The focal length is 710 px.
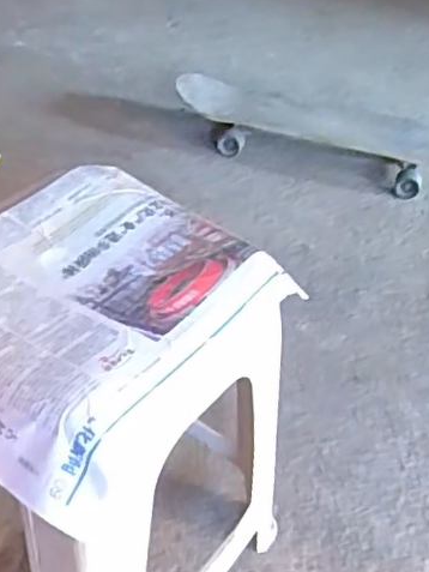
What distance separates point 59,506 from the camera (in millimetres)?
480

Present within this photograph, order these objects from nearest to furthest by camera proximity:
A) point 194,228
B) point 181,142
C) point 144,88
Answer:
1. point 194,228
2. point 181,142
3. point 144,88

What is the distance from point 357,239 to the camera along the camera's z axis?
1401mm

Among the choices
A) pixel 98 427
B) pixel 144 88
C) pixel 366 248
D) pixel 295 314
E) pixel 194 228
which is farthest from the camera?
pixel 144 88

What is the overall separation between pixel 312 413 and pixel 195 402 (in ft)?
1.753

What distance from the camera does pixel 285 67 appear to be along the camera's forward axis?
1.753m

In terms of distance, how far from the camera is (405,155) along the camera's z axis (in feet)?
5.027

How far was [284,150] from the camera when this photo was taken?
1586 mm

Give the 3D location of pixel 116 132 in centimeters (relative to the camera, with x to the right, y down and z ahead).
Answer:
(-22.4, -35.1, 163.8)

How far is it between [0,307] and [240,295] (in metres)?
0.196

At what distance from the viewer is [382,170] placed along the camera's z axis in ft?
5.038

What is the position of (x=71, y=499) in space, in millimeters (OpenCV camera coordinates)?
(-98, 146, 478)

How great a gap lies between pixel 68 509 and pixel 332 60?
1.490m

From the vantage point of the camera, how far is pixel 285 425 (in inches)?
41.56

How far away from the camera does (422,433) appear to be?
105.4cm

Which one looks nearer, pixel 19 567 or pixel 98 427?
pixel 98 427

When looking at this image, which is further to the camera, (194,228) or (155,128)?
(155,128)

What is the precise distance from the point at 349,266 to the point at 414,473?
0.450 meters

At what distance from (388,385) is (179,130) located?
815 millimetres

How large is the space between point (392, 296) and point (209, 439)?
0.490 m

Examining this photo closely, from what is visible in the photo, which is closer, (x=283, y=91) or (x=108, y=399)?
(x=108, y=399)

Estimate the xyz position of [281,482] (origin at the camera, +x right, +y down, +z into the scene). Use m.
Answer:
(0.093, 0.274, 0.980)

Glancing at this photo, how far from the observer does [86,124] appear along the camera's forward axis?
1663 mm
